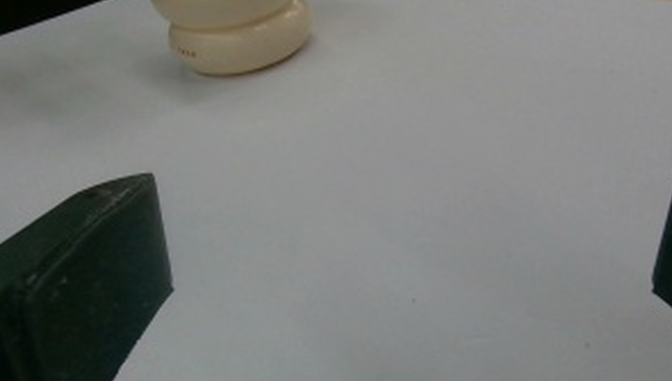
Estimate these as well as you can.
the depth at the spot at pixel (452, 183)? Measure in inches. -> roughly 8.7 in
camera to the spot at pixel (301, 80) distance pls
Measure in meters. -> roughly 0.332 m
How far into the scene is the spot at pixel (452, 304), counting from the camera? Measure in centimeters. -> roughly 17.0 cm
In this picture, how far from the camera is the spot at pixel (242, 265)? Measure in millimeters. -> roughly 207 mm
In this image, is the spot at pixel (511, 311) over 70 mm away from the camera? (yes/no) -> yes
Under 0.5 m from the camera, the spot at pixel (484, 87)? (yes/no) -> yes
